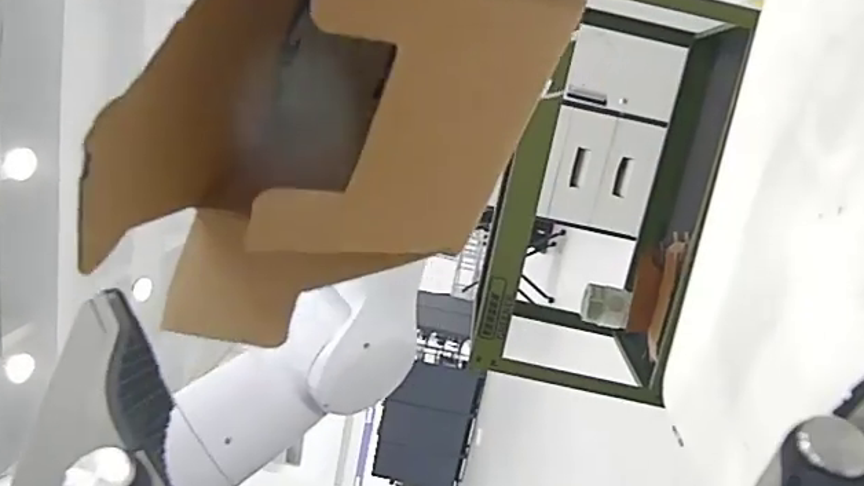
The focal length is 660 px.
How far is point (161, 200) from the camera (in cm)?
16.1
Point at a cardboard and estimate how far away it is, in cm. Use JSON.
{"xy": [335, 108], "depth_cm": 18.0}
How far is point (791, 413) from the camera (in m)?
0.428
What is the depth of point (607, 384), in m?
1.113
